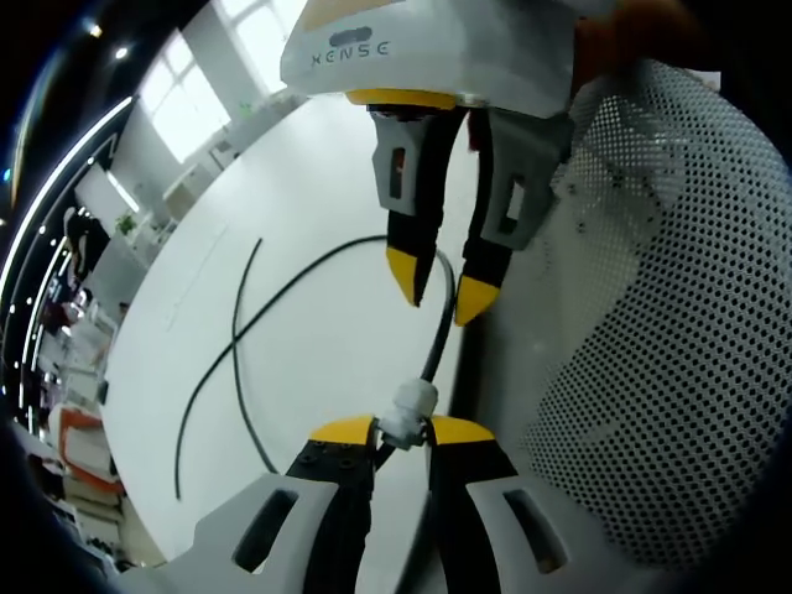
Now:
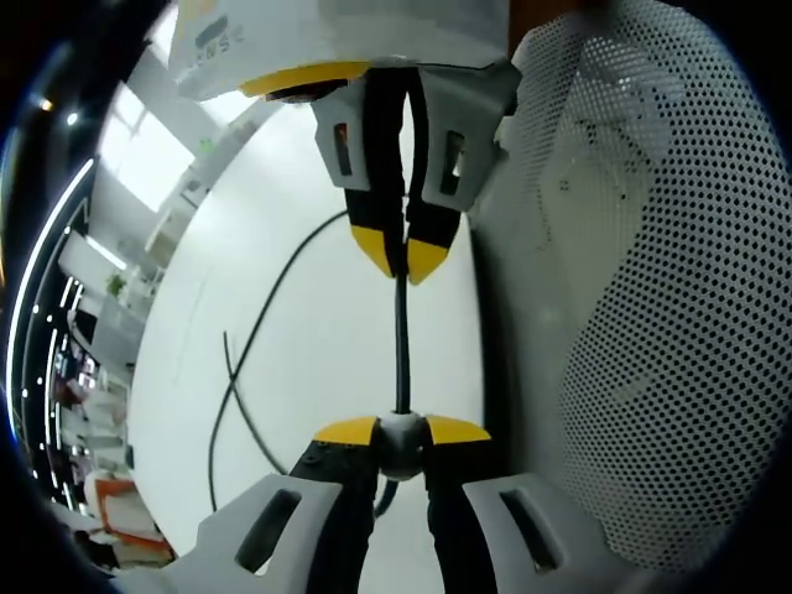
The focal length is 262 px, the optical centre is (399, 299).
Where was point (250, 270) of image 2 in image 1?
[266, 242]
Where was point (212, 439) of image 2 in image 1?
[194, 392]
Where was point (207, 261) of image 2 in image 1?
[224, 224]
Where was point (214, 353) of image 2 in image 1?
[215, 311]
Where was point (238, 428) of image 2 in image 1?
[223, 386]
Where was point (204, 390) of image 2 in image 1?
[197, 344]
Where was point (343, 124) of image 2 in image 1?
moved
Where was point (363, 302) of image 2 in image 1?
[368, 294]
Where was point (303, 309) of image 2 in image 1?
[311, 289]
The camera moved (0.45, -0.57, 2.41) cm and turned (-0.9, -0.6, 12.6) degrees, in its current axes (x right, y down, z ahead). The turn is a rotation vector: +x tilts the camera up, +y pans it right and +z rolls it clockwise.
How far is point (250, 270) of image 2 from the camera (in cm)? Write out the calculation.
In image 1: (266, 242)
Lens distortion: too large to triangulate
Depth by eye ≈ 39.4 cm
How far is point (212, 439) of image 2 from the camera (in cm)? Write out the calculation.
In image 1: (194, 392)
Lens distortion: too large to triangulate
Depth by eye ≈ 26.6 cm
